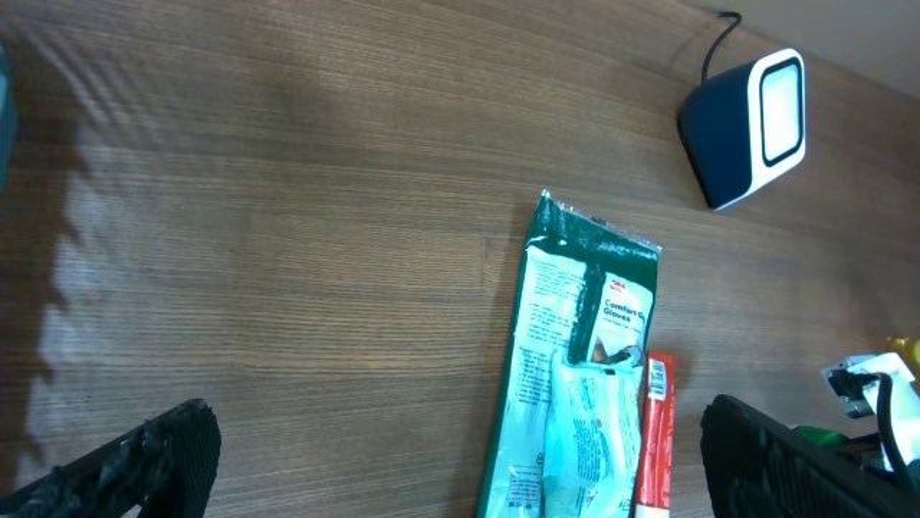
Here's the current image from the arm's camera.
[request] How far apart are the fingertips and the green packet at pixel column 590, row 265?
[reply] about 297 mm
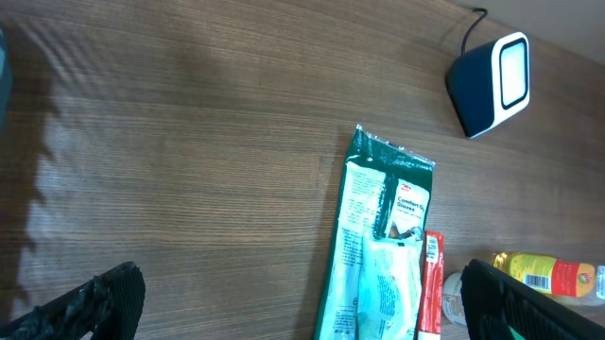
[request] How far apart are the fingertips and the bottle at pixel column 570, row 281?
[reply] about 424 mm
